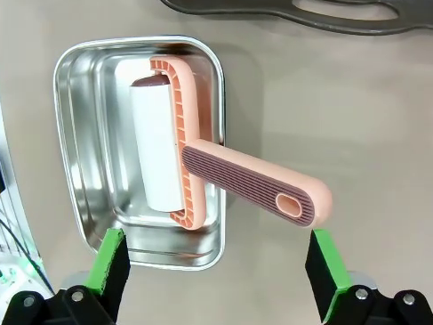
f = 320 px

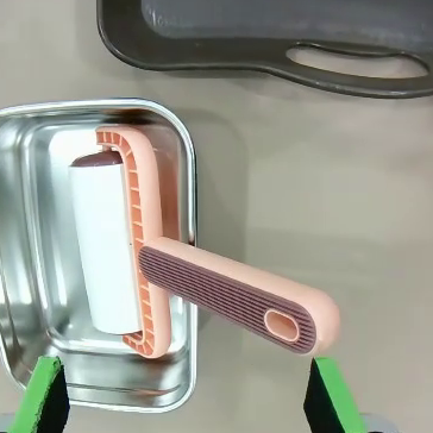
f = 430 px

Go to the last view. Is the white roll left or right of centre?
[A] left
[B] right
A

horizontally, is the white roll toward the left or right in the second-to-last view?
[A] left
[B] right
A

